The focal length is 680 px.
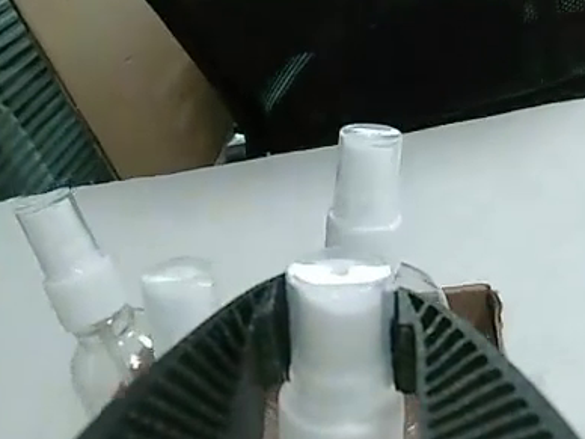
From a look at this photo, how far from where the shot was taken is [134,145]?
108.1 cm

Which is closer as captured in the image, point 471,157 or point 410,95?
point 471,157

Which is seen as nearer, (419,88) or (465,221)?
(465,221)

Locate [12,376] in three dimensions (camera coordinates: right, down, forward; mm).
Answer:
(-190, 106, 485)

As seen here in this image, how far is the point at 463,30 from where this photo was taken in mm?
597

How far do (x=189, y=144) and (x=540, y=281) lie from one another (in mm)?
908

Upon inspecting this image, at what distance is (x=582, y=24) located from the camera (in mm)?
580

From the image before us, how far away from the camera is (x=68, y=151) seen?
1.03 m

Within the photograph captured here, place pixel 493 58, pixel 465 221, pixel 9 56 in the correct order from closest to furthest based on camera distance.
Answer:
pixel 465 221 < pixel 493 58 < pixel 9 56

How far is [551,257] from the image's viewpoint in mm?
387

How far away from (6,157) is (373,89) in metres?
0.54

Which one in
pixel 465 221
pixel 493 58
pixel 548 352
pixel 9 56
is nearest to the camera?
pixel 548 352

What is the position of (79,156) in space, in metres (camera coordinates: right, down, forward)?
(-0.318, -0.095, 1.043)

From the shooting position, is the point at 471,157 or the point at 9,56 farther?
the point at 9,56

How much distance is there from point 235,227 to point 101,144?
553mm

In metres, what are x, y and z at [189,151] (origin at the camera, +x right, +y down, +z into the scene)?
(-0.180, -0.119, 1.206)

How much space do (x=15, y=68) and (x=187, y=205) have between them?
0.52 m

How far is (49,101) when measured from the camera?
1008mm

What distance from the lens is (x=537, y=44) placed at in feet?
1.96

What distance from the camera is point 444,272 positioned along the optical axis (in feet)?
1.34

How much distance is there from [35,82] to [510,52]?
67.9 cm

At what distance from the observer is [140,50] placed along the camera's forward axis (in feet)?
3.73

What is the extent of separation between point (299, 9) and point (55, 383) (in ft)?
1.18
